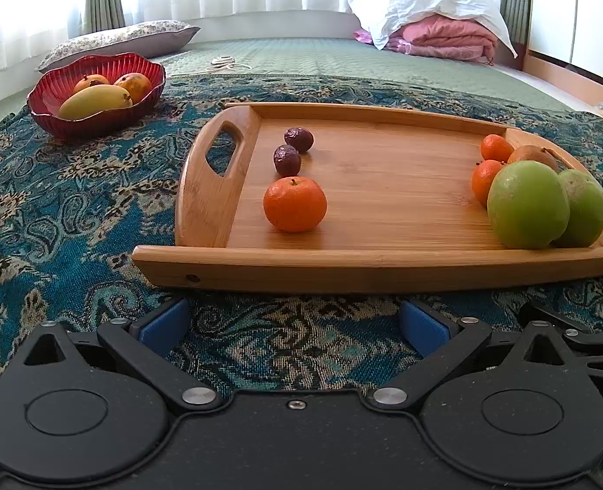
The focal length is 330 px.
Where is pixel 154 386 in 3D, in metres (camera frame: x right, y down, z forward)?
(-0.033, 0.033, 0.064)

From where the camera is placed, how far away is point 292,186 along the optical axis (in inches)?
7.11

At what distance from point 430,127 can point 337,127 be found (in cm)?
11.8

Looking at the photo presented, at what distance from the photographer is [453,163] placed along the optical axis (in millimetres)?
276

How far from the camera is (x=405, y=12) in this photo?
1.026 meters

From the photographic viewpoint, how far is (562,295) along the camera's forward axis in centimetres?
16.0

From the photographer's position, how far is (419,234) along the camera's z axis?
19.7cm

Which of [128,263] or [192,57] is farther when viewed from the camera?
[192,57]

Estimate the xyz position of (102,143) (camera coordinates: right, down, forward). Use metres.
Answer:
(-0.239, -0.118, 0.324)

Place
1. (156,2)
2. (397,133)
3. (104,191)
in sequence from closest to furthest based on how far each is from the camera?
(104,191) < (397,133) < (156,2)

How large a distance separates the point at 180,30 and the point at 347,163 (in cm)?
120.1

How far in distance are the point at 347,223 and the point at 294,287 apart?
0.213 feet

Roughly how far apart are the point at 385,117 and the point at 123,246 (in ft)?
0.981

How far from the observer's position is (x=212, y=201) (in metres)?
0.194

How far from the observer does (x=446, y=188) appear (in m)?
0.241

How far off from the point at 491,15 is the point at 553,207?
1478mm

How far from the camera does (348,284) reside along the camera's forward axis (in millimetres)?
158

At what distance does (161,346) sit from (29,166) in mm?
353

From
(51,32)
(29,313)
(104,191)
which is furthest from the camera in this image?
(51,32)

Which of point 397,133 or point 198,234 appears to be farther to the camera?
point 397,133

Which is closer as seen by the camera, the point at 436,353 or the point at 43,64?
the point at 436,353

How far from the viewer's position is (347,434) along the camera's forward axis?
0.171ft

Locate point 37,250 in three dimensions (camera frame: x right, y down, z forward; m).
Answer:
(-0.193, 0.008, 0.181)
